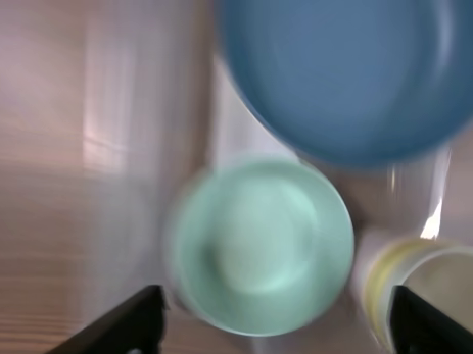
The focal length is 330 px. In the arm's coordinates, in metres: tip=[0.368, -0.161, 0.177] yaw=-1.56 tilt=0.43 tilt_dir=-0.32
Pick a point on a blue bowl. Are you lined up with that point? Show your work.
Blue bowl: at (366, 74)
Going straight down, the gripper lands at: (246, 213)
Error right in the picture ≈ 0.099 m
Error up in the picture ≈ 0.116 m
Picture right, in the arm's axes = (cos(yaw), sin(yaw)) = (cos(-1.56), sin(-1.56)) = (0.011, -1.000)
Picture up, in the arm's axes = (-sin(yaw), cos(yaw)) = (1.000, 0.011)
Move = error right * picture right + error up * picture up = 0.099 * (0.011, -1.000) + 0.116 * (1.000, 0.011) = (0.117, -0.098) m
New position = tip + move = (0.368, -0.161) + (0.117, -0.098) = (0.485, -0.259) m
Length of the move = sqrt(0.117^2 + (-0.098)^2) = 0.153 m
Lined up (within 0.02 m)? 0.153 >= 0.02, so no
